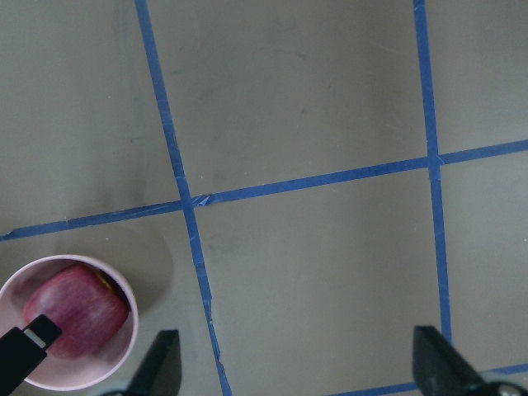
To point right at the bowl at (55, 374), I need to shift 207 millimeters to the left and 123 millimeters down.
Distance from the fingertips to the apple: 245 millimeters.
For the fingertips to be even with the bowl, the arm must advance 176 millimeters.
